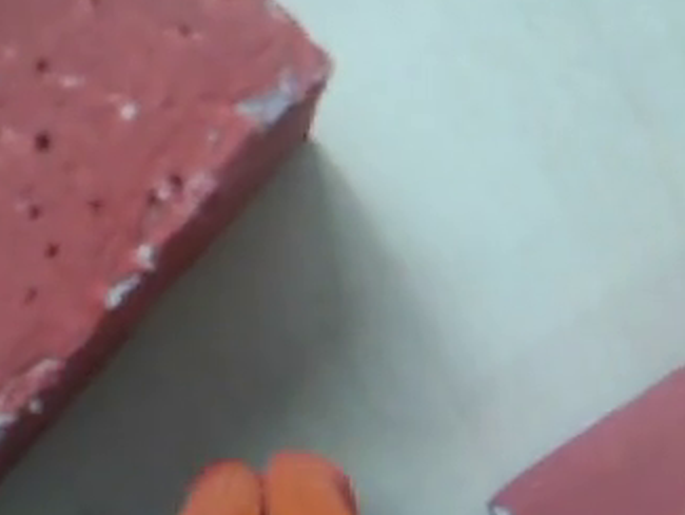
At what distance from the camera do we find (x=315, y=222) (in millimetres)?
147

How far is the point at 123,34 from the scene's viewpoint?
9.5cm

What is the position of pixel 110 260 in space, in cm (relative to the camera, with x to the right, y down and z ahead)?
(-2.1, 0.0, 9.4)

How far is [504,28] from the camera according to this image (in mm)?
149

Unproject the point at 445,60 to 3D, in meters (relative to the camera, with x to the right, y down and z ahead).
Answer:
(0.015, -0.028, 0.149)

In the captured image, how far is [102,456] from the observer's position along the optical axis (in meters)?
0.143

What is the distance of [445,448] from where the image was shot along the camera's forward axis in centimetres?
14.7

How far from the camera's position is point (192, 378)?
0.475ft

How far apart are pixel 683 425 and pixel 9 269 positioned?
8.0 cm

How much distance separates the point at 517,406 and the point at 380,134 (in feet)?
0.140

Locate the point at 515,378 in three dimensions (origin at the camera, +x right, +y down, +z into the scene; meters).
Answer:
(0.024, 0.017, 0.147)

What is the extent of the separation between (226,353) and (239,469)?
1.47 inches

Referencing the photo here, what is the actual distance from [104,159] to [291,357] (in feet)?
0.190

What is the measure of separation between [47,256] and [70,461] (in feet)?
0.189

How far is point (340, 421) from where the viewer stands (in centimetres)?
14.6

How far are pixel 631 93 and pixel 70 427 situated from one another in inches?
3.61

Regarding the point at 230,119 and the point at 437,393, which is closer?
the point at 230,119

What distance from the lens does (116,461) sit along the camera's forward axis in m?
0.143

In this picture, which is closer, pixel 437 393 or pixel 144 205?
pixel 144 205

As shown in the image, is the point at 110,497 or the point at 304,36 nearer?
the point at 304,36

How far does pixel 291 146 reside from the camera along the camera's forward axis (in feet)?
0.441
